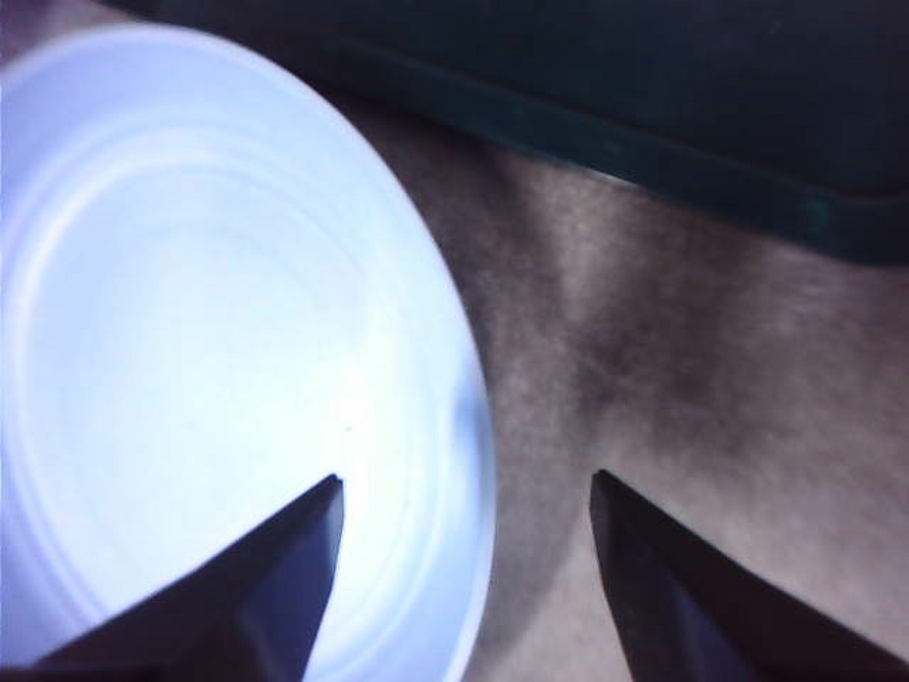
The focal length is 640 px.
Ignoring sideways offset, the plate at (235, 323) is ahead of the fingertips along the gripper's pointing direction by 0.063 m.
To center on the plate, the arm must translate left.
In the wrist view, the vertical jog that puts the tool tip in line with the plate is 0.012 m up.
